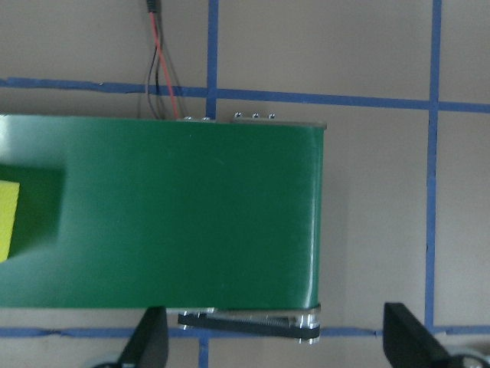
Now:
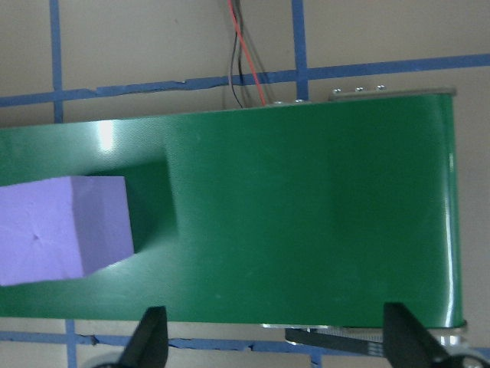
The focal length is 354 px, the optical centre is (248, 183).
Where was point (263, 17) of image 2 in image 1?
[182, 37]
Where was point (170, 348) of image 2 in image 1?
[66, 336]
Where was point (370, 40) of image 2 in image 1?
[270, 73]
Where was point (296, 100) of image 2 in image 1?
[204, 117]
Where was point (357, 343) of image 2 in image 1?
[238, 324]
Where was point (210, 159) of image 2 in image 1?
[122, 161]
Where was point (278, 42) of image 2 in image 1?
[193, 62]
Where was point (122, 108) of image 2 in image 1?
[33, 100]
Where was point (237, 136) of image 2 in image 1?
[149, 143]
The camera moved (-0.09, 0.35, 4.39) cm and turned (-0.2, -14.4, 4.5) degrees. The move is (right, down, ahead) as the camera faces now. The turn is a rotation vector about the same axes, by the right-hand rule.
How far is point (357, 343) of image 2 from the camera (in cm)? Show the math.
In image 1: (238, 324)
Lens distortion: small
Without the rotation = (238, 324) rotated by (0.2, 14.4, -4.5) degrees = (340, 323)
Parallax in y = 323 - 343 = -20 px
Pixels from centre = 323 - 183 = 140 px
Depth = (focal length · move down - pixels from centre · move ahead) / parallax = (354 · 0.35 - 140 · 4.39) / (-20) = (123.9 - 614.6) / (-20) = -490.7 / (-20) = 24.5 cm
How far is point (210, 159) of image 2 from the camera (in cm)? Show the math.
In image 1: (122, 161)
Lens distortion: small
Without the rotation = (122, 161) rotated by (0.2, 14.4, -4.5) degrees = (214, 167)
Parallax in y = 167 - 159 = 8 px, too small to triangulate
Depth by eye ≈ 25.1 cm
